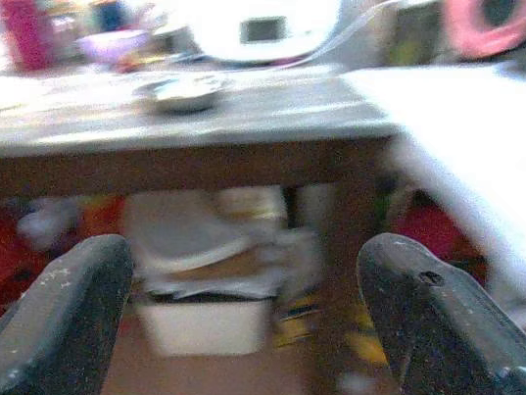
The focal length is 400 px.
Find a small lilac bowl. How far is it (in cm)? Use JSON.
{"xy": [105, 48], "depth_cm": 86.1}
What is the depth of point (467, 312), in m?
0.066
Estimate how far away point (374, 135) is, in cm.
48.8
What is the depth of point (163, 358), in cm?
101.6
